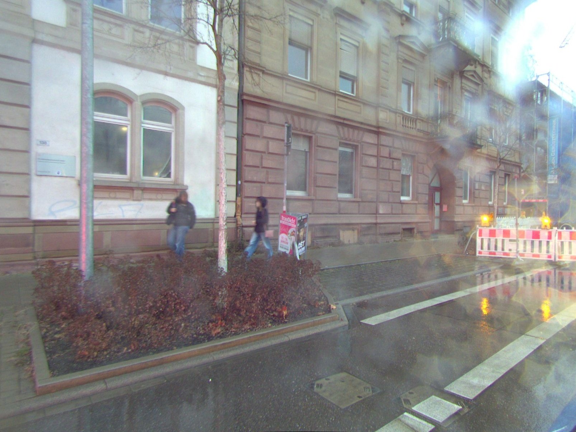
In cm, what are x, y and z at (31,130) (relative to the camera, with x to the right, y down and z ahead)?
(-510, -166, 738)

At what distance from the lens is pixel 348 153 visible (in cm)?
1315

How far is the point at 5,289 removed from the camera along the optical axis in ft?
20.6

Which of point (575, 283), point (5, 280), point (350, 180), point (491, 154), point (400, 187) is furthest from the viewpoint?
point (491, 154)

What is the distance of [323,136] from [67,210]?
7.54 meters

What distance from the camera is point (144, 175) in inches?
350

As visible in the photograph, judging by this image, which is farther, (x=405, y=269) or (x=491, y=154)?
(x=491, y=154)

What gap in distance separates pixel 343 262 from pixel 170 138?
534 centimetres

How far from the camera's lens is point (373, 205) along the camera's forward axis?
534 inches

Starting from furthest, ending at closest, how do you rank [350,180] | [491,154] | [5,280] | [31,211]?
1. [491,154]
2. [350,180]
3. [31,211]
4. [5,280]

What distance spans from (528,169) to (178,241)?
79.1 ft

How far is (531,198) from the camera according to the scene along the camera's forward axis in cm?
2230

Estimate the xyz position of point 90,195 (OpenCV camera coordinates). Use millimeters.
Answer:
(-4297, -425, 8002)

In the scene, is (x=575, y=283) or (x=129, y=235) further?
(x=575, y=283)

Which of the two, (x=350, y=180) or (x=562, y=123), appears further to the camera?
(x=562, y=123)

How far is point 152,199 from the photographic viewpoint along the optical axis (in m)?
8.82

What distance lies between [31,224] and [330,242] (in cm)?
809

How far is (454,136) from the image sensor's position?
1489cm

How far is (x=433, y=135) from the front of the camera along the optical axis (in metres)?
15.8

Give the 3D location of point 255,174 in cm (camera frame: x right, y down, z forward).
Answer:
(-92, -115, 1037)

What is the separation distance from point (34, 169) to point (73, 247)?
1678mm

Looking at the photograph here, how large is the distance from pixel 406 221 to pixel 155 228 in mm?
10045

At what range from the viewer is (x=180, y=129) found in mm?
9165
